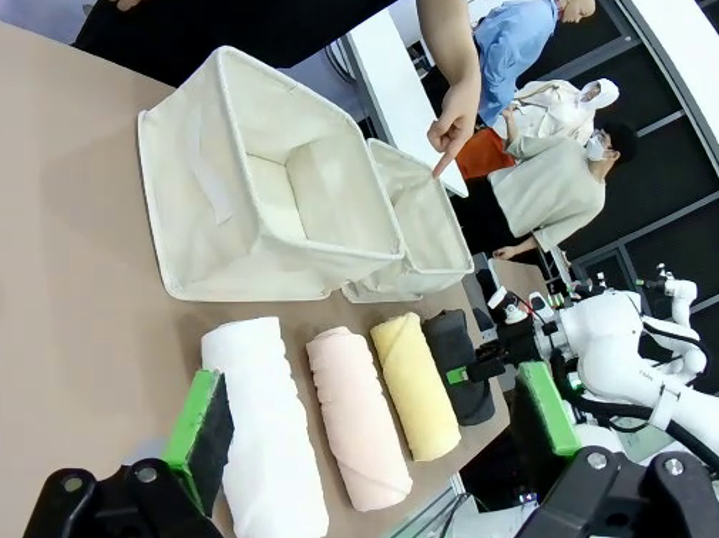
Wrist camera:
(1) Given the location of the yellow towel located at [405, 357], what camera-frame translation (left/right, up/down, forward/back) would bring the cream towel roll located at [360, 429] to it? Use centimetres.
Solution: 6.1 cm right, then 4.2 cm up, then 16.8 cm forward
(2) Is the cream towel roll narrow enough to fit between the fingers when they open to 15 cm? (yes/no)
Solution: yes
